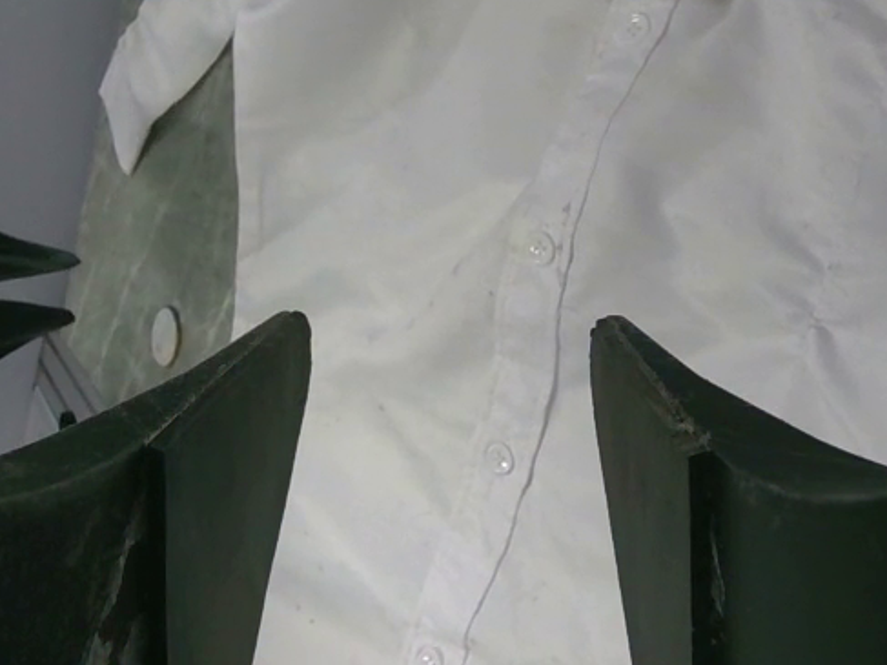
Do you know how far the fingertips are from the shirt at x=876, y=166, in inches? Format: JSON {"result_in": 5.5}
